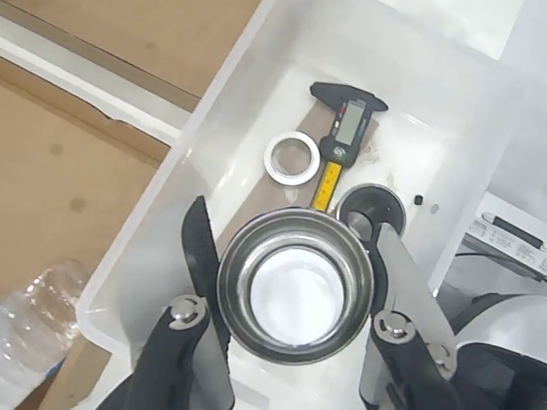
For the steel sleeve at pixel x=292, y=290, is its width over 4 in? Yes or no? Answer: no
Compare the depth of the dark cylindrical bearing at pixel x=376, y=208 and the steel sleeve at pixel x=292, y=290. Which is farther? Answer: dark cylindrical bearing
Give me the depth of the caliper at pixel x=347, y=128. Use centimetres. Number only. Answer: 33.8
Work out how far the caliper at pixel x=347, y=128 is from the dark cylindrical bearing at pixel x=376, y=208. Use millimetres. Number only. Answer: 89
